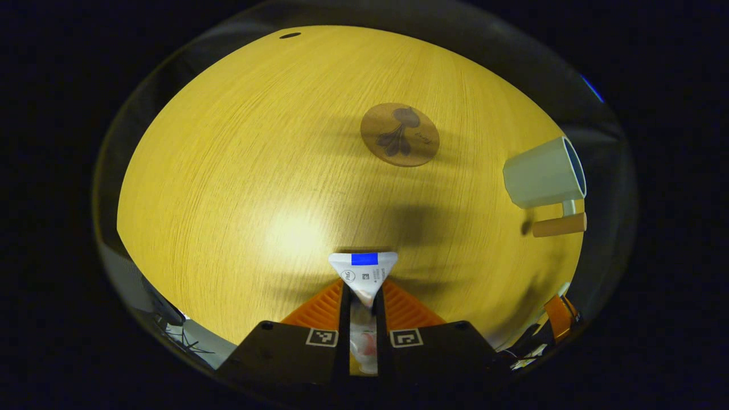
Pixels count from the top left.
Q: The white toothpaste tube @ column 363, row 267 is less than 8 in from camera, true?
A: yep
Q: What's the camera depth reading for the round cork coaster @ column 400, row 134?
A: ~6.4 in
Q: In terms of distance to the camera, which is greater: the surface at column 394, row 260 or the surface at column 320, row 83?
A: the surface at column 320, row 83
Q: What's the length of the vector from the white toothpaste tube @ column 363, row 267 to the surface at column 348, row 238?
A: ~1.3 in
